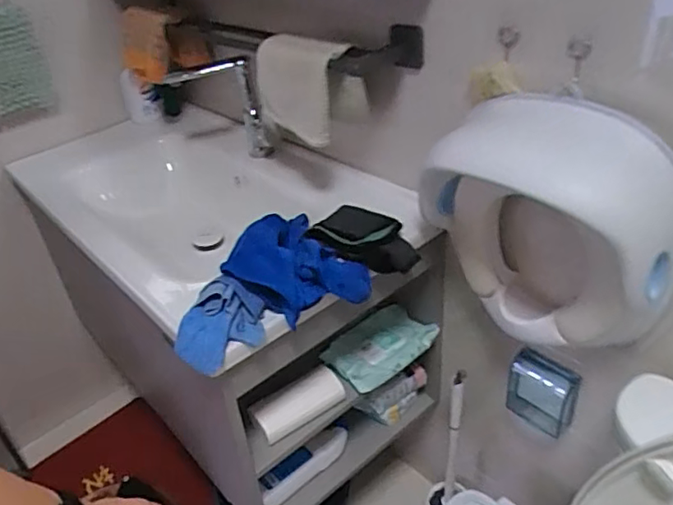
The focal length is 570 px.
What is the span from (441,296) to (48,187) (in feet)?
2.68

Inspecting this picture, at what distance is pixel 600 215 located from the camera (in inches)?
25.12

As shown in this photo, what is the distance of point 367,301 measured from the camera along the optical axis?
85.1 centimetres

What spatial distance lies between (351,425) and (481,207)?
1.789 ft

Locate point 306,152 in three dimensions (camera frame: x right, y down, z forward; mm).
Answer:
(-58, -194, 1104)

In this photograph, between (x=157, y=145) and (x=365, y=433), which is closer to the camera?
(x=365, y=433)

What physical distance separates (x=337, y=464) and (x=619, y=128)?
0.78 meters

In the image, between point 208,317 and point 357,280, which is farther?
point 357,280

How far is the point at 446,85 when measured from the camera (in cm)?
90.3

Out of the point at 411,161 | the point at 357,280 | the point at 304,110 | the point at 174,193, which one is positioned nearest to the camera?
the point at 357,280

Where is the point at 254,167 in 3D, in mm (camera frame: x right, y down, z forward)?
(-170, -175, 1160)

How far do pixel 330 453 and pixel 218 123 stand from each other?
76.9 cm

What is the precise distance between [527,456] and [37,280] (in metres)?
1.23

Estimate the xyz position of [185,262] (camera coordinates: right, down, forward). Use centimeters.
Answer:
(-30.9, 2.1, 113.8)

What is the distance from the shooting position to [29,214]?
1.30 metres

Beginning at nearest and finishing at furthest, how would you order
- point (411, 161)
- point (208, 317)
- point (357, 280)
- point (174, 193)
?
point (208, 317) → point (357, 280) → point (411, 161) → point (174, 193)

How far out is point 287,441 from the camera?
3.027ft

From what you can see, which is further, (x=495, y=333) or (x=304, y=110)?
(x=495, y=333)

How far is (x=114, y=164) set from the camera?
1.21m

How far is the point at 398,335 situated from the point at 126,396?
886 mm

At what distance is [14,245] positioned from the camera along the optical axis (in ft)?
4.44

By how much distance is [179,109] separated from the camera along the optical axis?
134.3cm

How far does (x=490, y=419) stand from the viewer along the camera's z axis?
1206mm
